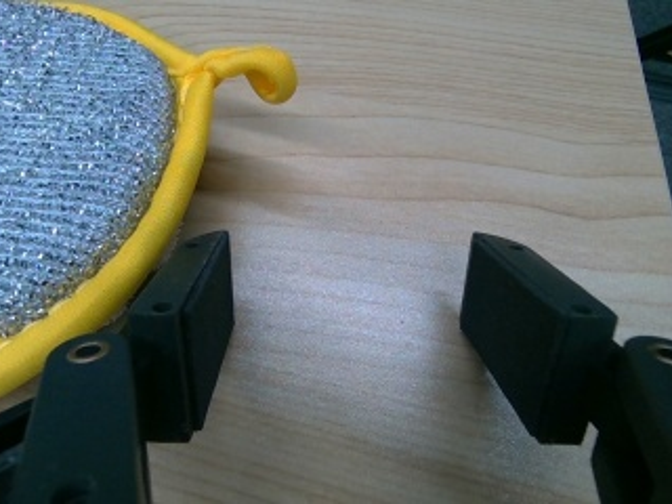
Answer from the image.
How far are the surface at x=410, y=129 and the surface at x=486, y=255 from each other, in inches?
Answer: 2.6 inches
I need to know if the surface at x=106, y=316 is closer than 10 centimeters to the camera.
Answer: yes
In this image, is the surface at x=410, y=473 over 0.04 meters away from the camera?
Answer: yes
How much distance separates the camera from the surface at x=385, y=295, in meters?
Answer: 0.115 meters
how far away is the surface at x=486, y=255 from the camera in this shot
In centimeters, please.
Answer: 8.7 centimeters
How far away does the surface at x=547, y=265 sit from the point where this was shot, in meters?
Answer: 0.083 meters
